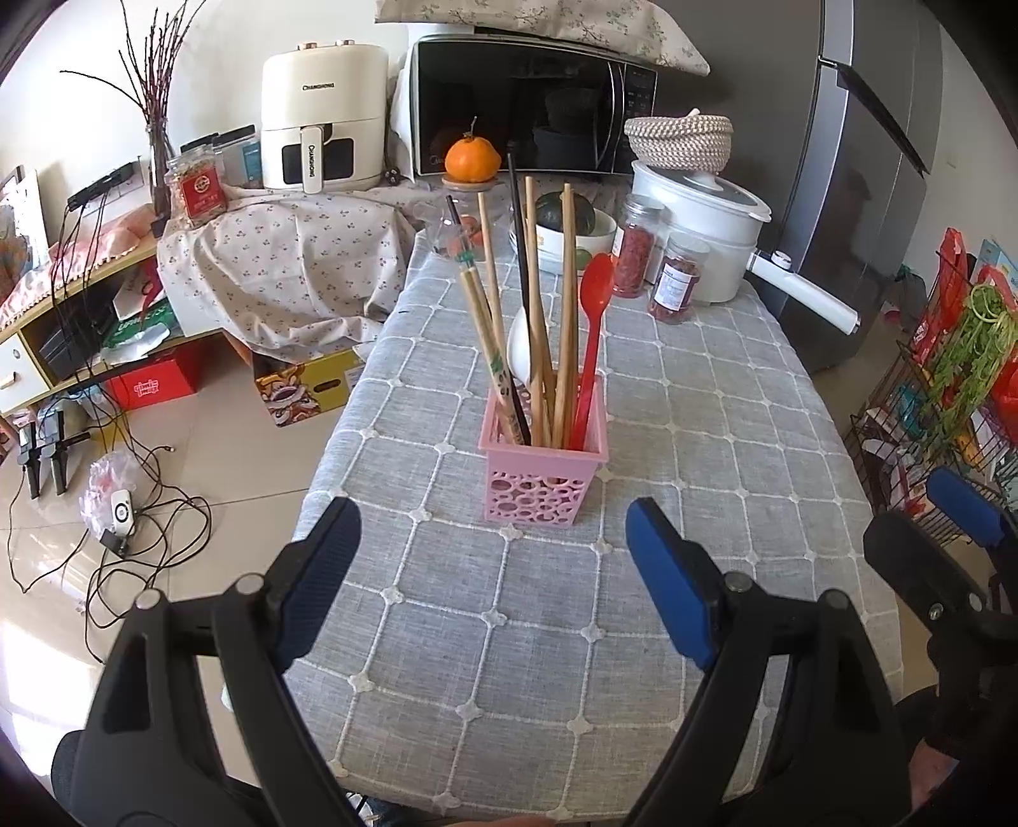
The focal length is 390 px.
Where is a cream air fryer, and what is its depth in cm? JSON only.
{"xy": [323, 96], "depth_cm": 44.7}
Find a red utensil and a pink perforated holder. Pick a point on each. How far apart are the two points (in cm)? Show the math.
Red utensil: pixel (595, 285), depth: about 25.9 cm
Pink perforated holder: pixel (539, 486), depth: about 25.3 cm
Offset across the image: about 14.3 cm
Depth offset = 25.9 - 25.3 = 0.6 cm
Straight-line distance = sqrt(offset across the image^2 + depth offset^2) = sqrt(14.3^2 + 0.6^2) = 14.3 cm
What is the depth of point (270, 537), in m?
0.578
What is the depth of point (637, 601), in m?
0.247
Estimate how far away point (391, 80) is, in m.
0.535
